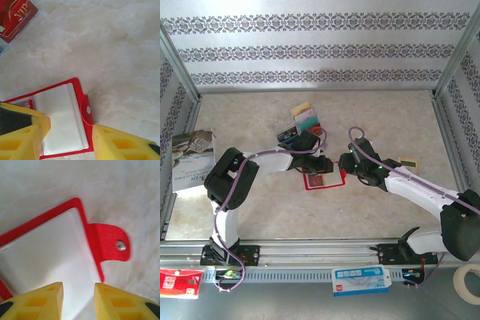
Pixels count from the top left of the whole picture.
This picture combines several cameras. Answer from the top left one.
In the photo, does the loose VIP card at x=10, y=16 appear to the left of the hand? Yes.
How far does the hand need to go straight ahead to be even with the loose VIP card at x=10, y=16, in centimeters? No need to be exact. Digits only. 20
